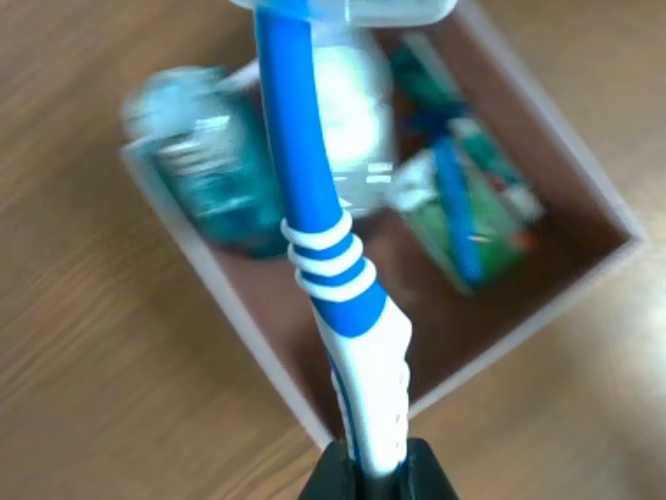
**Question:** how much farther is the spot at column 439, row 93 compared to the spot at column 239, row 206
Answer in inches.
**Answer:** About 4.8 inches further away.

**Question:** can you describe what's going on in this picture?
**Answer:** a gripper is holding up a toothbrush over an open box on a wooden surface. inside the box there are a couple of bottles and some colorful packaged items. the background is pretty blurry while the toothbrush is much clearer.

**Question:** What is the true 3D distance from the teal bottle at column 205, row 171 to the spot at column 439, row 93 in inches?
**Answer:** Looks like 7.6 inches.

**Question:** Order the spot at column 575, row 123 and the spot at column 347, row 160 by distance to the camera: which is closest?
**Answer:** The spot at column 347, row 160 is closest.

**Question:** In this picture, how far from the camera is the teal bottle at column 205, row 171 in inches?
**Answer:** It's roughly 9.5 inches from the lens.

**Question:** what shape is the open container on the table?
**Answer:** rectangular

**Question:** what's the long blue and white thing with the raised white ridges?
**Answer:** it's a toothbrush.

